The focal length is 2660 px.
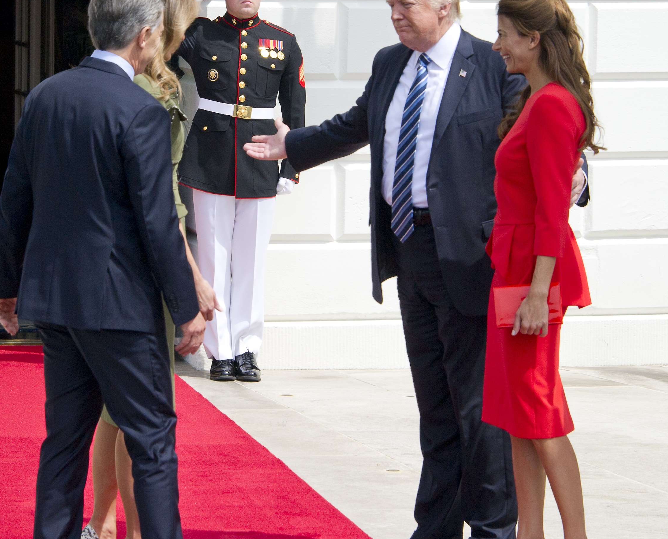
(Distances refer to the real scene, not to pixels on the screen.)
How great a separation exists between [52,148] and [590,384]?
7513 mm

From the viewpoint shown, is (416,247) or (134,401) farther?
(416,247)

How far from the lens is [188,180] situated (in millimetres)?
13091

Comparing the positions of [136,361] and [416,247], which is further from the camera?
[416,247]

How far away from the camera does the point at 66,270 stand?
20.1 feet

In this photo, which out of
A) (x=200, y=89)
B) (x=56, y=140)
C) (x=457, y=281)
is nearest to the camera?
(x=56, y=140)

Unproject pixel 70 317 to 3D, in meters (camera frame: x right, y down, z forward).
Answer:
(-0.61, 0.11, 6.11)

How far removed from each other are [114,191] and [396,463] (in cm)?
392

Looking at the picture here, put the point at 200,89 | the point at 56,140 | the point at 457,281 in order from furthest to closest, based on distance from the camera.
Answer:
the point at 200,89
the point at 457,281
the point at 56,140

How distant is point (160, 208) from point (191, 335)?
0.36 metres

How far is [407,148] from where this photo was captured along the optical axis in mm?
7516

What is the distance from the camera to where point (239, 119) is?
42.7ft

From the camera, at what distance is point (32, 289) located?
6.22 meters

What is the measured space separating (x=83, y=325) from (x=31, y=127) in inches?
20.2

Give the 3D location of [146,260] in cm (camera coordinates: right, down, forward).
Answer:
(-44, -2, 618)

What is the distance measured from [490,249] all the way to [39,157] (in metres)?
1.40

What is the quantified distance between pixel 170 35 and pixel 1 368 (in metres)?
6.90

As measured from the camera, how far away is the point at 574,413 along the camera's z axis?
11786mm

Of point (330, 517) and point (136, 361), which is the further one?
point (330, 517)

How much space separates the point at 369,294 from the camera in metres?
13.9

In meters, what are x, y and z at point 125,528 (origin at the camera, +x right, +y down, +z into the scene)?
(-0.59, 0.74, 7.53)

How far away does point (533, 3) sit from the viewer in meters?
6.64

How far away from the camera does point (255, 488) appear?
896 cm
